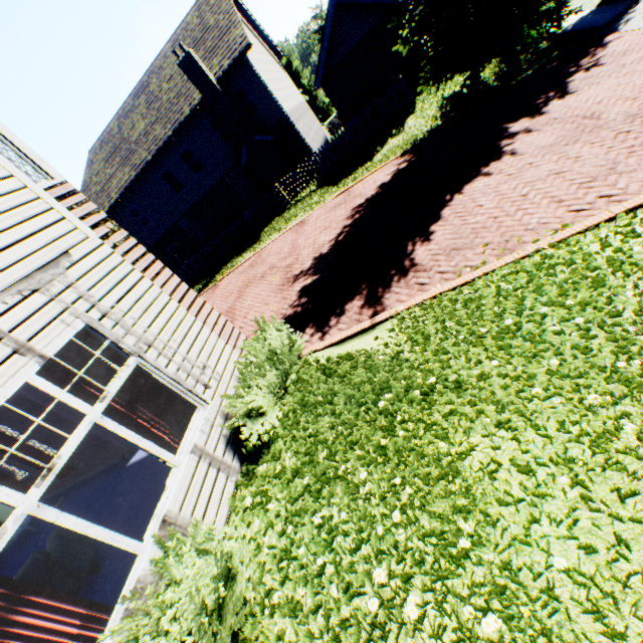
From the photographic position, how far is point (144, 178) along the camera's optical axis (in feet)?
70.2

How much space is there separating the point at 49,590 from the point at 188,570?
1156mm

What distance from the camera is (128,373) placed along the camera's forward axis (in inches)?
159

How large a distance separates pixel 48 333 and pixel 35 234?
4.36 feet

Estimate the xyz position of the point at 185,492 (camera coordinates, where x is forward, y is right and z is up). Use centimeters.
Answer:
(389, -165, -207)

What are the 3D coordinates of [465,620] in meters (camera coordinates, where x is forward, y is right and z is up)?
(2.26, 1.02, -2.10)

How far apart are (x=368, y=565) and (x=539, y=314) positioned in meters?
3.48

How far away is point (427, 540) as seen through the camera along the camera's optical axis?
2.72m

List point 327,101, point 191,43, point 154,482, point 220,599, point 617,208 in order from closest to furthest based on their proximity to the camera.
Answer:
1. point 220,599
2. point 617,208
3. point 154,482
4. point 191,43
5. point 327,101

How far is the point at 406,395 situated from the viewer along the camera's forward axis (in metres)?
4.05

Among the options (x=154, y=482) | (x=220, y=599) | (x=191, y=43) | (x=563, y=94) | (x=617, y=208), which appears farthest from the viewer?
(x=191, y=43)

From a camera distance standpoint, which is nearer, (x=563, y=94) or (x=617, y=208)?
(x=617, y=208)

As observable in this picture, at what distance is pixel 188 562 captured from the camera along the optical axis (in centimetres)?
307

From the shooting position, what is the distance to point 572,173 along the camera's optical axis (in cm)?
596

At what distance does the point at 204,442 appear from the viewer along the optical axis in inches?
174

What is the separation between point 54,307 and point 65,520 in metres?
2.23

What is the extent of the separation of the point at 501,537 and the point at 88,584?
6.36 meters

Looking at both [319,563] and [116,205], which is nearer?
[319,563]

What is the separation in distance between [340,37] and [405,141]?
719 centimetres

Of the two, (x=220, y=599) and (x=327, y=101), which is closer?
(x=220, y=599)

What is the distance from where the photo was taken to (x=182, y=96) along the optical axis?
19.3m

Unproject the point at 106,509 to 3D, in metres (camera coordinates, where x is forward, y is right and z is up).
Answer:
(6.64, -4.43, -3.89)

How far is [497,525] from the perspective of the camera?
2.69 meters
